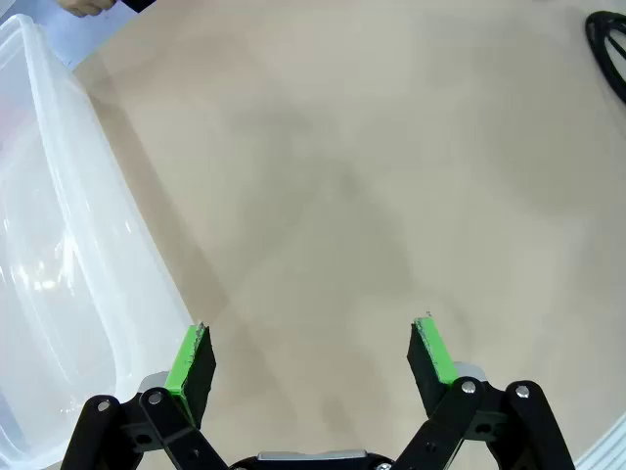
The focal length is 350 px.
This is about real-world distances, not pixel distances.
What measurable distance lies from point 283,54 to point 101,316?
236mm

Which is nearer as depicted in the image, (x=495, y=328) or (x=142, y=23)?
(x=495, y=328)

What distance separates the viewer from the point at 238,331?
0.806ft

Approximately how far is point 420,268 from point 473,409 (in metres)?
0.157

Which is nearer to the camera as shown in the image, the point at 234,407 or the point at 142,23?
the point at 234,407

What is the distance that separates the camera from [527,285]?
22.5 centimetres

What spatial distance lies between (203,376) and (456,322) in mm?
176

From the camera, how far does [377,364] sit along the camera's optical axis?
233 millimetres

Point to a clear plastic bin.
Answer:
[59,245]

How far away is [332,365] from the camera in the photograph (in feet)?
0.775

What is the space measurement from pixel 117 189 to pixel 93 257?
124mm

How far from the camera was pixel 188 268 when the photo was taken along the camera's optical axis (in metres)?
0.254

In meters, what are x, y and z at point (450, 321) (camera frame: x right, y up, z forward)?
(0.096, -0.056, 0.230)

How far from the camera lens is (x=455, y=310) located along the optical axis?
0.230m

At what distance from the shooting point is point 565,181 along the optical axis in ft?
0.746

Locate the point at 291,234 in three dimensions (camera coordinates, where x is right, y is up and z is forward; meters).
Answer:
(-0.014, 0.005, 0.248)

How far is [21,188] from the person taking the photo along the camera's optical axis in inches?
10.89

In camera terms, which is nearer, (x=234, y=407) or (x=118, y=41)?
(x=234, y=407)
